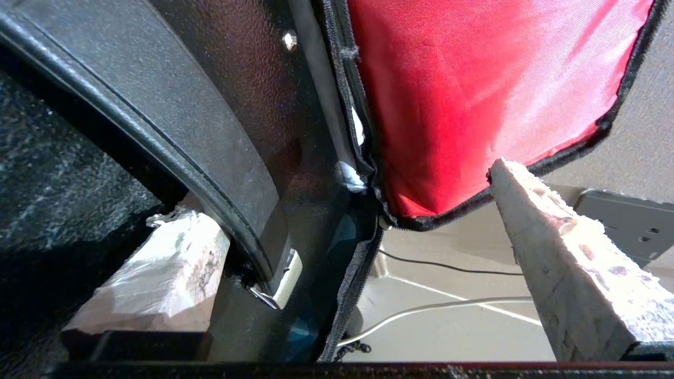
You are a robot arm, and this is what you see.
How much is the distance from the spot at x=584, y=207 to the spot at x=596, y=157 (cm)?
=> about 6.7 centimetres
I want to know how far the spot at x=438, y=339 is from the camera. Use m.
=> about 0.659 metres
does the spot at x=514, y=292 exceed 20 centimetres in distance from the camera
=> yes
